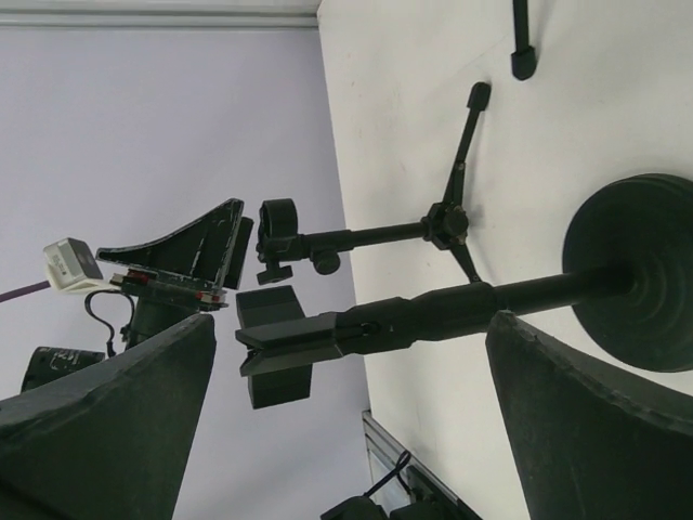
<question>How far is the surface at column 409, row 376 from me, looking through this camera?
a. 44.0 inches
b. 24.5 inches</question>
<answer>b</answer>
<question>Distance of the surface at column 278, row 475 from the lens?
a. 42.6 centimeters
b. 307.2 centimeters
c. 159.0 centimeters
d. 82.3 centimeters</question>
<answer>d</answer>
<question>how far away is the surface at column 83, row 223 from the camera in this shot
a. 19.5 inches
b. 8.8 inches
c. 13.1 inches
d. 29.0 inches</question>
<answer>d</answer>
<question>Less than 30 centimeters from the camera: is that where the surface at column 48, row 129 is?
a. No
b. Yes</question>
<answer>a</answer>
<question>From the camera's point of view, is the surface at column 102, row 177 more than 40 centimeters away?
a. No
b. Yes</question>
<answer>b</answer>
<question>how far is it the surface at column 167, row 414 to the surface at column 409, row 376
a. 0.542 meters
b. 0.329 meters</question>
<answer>a</answer>
